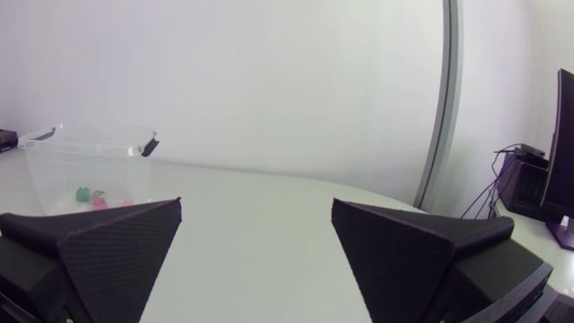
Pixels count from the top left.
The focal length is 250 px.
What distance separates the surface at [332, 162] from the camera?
85.3cm
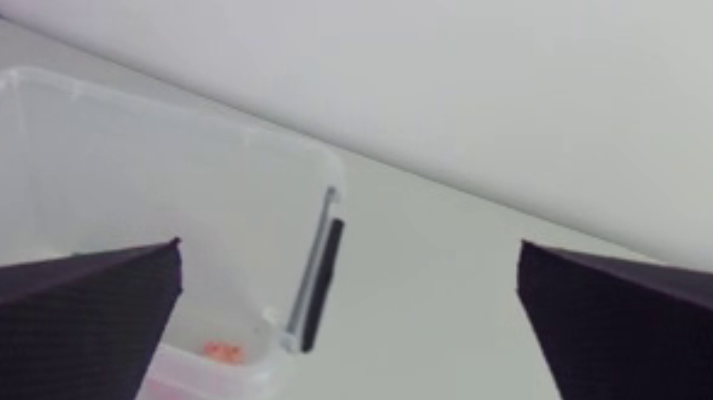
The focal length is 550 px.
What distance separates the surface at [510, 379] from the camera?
46.3cm
